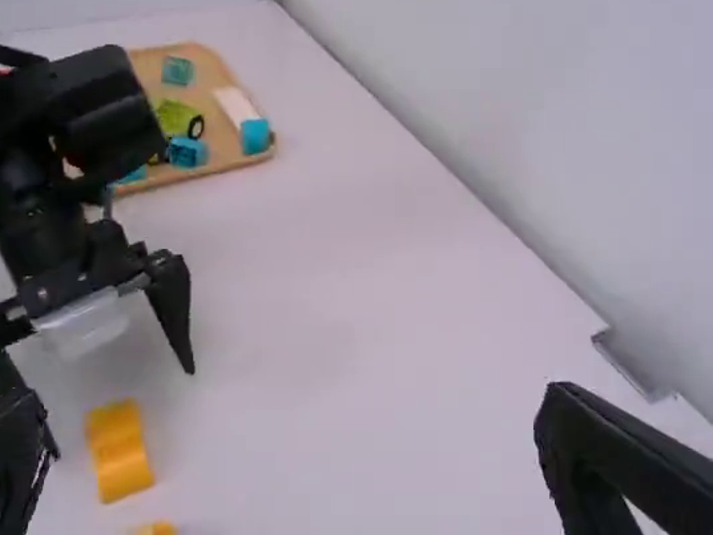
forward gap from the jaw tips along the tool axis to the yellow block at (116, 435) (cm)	17.0
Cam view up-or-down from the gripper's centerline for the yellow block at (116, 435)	down
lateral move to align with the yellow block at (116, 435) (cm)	left 11.3
